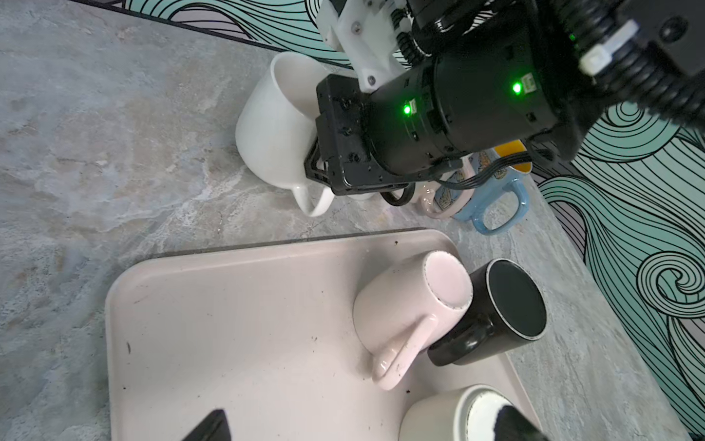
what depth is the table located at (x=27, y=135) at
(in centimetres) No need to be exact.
29 cm
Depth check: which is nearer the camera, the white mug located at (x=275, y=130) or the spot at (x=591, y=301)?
the white mug located at (x=275, y=130)
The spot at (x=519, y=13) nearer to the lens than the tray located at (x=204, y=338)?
yep
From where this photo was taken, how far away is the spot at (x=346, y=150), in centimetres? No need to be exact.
21 cm
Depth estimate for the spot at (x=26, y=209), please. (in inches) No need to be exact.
10 in
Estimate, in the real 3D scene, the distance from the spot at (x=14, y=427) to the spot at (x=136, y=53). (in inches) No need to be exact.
14 in
